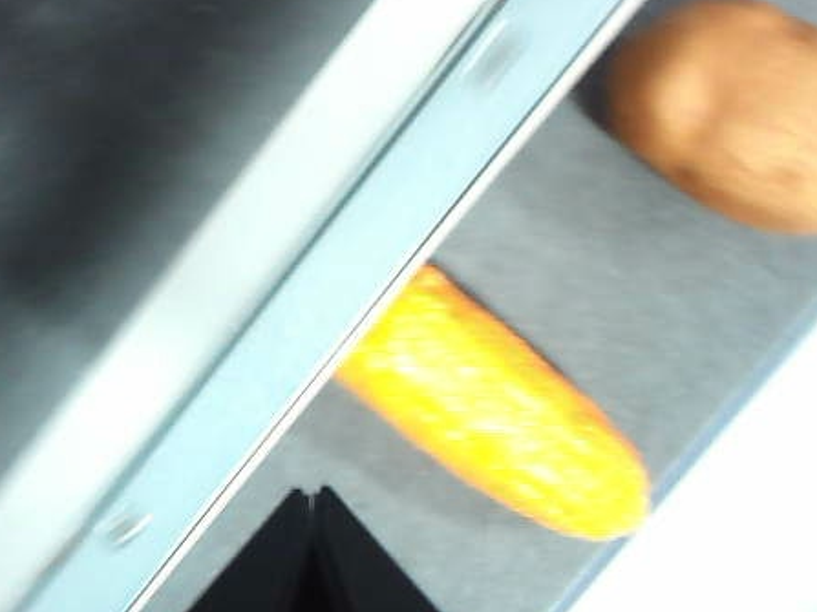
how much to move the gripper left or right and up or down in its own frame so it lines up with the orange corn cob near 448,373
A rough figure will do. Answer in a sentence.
The sideways and vertical offset from the gripper's axis to the orange corn cob near 448,373 is 4 centimeters to the right and 3 centimeters down.
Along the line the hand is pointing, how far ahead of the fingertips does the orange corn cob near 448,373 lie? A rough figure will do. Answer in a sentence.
The approach-axis offset between the TCP and the orange corn cob near 448,373 is 11 centimeters.
